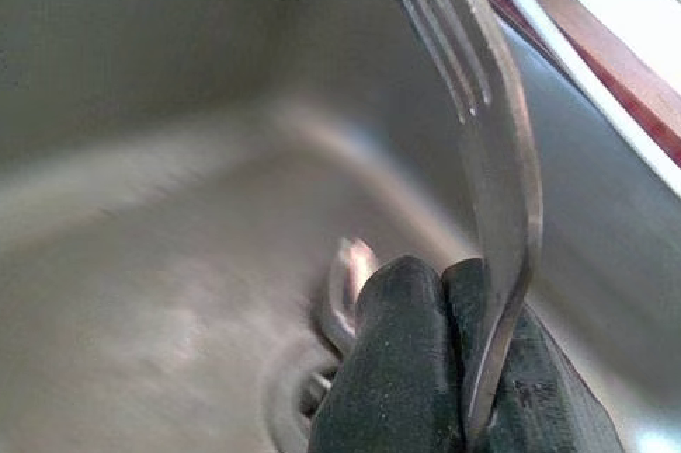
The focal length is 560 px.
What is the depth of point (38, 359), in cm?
24.7
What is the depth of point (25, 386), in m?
0.241
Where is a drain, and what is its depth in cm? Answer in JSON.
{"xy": [302, 377], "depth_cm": 30.0}
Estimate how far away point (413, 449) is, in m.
0.055
